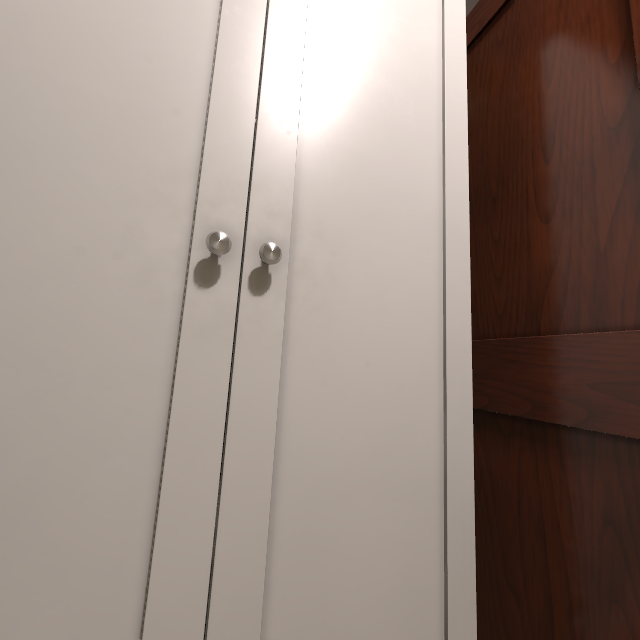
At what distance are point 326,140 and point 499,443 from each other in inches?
30.55

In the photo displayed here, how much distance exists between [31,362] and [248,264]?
282 mm

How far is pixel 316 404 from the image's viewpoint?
0.472m

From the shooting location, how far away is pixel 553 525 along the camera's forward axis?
59.4 centimetres

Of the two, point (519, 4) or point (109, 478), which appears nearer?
point (109, 478)

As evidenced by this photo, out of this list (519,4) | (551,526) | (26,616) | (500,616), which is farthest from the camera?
(519,4)

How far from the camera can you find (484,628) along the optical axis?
704 mm

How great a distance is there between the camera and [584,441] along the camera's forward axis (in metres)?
0.562

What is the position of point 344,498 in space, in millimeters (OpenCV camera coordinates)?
(39, 285, 473)

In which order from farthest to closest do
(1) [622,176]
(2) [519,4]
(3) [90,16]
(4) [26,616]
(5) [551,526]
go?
1. (2) [519,4]
2. (5) [551,526]
3. (1) [622,176]
4. (3) [90,16]
5. (4) [26,616]

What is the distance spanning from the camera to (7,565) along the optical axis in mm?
316

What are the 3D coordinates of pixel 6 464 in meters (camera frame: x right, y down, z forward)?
(-0.343, 0.158, 0.324)

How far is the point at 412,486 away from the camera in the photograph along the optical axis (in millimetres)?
525

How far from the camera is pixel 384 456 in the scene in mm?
510

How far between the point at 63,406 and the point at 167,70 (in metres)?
0.487

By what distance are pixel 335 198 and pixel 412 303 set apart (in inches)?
9.56

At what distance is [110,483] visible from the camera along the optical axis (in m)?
0.358

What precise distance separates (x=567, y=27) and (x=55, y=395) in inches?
47.07

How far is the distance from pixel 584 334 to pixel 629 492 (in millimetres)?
272

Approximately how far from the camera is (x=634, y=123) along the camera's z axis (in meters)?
0.542

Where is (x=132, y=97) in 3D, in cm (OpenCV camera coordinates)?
(-26.4, -31.3, 41.7)

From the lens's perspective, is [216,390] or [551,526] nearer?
[216,390]

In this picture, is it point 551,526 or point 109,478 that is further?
point 551,526
